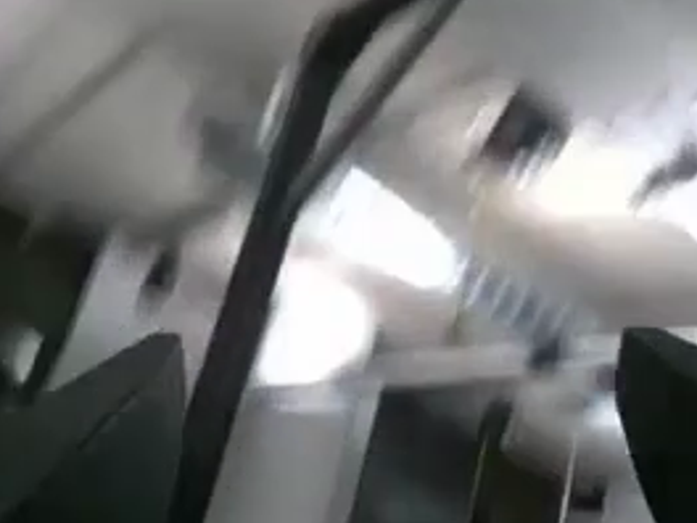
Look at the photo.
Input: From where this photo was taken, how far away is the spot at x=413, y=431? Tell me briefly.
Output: Close to 3.48 m.
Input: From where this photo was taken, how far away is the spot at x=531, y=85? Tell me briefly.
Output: Close to 2.11 m.
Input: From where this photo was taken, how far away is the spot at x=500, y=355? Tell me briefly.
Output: Close to 3.33 m.
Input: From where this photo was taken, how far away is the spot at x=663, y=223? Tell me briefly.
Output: Close to 2.44 m.
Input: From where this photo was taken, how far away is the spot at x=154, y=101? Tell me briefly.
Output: Close to 2.58 m.
